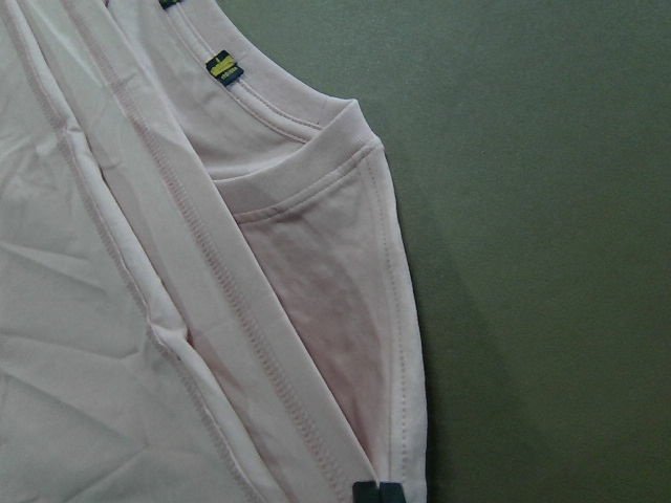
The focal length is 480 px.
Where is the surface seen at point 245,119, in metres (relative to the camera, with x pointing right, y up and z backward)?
(-0.041, 0.058, -0.218)

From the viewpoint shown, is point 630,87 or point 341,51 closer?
point 630,87

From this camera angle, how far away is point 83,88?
239mm

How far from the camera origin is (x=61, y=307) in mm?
226

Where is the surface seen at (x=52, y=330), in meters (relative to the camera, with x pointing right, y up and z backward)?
(-0.132, -0.038, -0.226)

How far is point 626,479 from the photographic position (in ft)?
0.541

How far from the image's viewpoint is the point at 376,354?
190 mm

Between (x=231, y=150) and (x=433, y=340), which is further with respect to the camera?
(x=231, y=150)

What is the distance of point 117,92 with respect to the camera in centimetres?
23.3

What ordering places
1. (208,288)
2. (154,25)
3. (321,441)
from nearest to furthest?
1. (321,441)
2. (208,288)
3. (154,25)

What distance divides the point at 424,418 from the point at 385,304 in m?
0.044

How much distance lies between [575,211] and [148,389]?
18.9 centimetres

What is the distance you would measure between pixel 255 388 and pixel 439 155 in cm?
11.9

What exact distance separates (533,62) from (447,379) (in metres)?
0.129

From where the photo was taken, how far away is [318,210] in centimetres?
20.3

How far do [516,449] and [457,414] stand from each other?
2.3cm

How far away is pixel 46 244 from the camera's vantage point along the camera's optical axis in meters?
0.232

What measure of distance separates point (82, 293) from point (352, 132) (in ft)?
0.472

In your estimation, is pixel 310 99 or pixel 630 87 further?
pixel 310 99

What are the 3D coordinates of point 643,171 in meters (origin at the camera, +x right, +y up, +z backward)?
(0.112, 0.029, -0.177)

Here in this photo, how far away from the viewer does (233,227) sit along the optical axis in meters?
0.208

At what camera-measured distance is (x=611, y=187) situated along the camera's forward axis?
17.9cm

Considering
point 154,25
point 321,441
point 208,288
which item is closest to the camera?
point 321,441
